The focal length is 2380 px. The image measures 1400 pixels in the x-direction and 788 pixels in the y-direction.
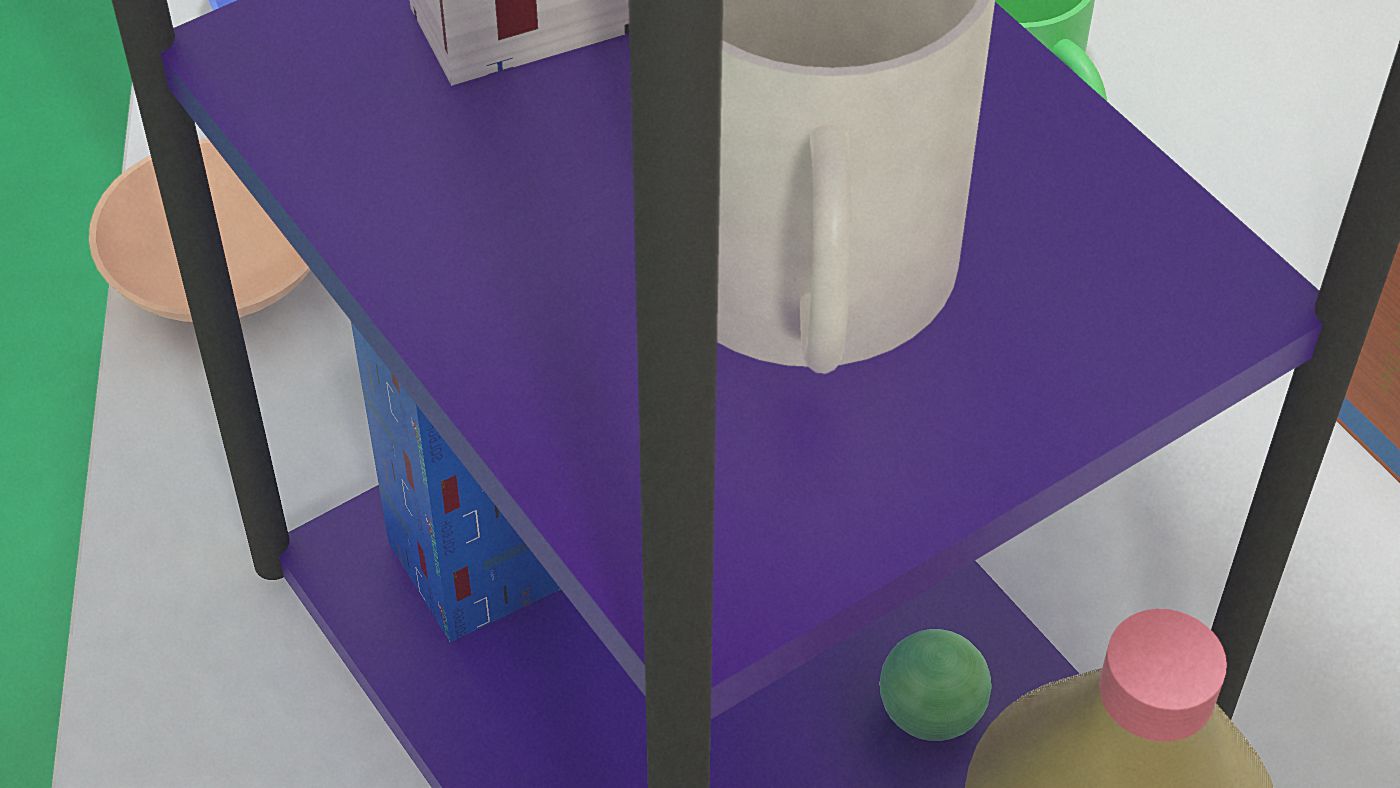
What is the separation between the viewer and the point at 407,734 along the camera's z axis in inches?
36.52

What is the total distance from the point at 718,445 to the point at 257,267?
48.3 centimetres

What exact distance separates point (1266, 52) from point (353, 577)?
1.758ft

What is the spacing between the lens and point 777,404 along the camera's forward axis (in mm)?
671

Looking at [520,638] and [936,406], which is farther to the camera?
[520,638]

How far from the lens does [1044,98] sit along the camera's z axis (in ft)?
2.452

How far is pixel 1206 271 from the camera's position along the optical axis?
0.703m

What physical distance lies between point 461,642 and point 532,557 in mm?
47

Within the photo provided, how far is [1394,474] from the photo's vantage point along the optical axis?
3.360 feet

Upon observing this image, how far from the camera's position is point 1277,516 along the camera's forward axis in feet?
2.496

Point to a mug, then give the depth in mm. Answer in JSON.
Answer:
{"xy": [836, 150], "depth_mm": 595}

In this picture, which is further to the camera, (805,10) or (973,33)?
(805,10)

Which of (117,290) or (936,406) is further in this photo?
(117,290)

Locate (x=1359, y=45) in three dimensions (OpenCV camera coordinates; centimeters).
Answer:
(33.0, -17.4, 119.3)

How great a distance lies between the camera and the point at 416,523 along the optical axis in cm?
91.6

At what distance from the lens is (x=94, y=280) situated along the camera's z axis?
202.8cm

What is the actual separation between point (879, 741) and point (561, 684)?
0.417ft

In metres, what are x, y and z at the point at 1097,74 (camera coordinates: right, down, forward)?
(0.178, -0.143, 1.070)
